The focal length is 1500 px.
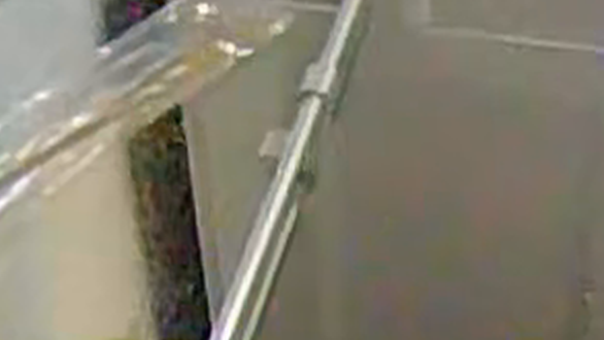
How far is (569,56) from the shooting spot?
679 mm

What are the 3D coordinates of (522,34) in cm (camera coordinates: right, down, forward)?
(10.0, -6.2, 67.7)

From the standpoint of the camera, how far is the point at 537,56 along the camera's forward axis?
0.681 meters

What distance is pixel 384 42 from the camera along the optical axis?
0.676 meters

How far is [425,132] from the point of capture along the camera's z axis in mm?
701

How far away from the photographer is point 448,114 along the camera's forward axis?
0.696 meters

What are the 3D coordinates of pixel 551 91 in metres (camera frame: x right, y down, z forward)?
(0.115, -0.036, 0.690)

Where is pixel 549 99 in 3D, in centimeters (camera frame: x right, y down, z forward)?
(11.4, -3.2, 69.2)

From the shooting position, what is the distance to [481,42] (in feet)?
2.222

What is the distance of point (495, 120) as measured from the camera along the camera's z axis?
27.46 inches

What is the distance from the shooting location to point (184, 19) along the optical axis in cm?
49.1

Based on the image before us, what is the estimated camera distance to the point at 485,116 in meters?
0.697
